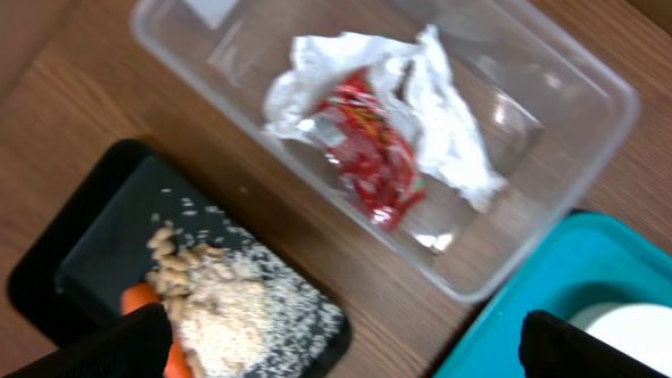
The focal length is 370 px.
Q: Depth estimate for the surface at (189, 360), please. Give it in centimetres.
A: 34.6 cm.
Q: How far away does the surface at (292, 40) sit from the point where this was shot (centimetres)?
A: 35.1 cm.
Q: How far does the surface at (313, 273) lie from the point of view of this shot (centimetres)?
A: 35.0 cm.
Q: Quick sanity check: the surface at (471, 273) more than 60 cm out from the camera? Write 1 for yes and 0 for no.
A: 0
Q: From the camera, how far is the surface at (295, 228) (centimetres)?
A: 35.2 cm.
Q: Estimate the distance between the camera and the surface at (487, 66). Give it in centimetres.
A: 32.9 cm.
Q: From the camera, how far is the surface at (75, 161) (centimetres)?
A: 36.8 cm.
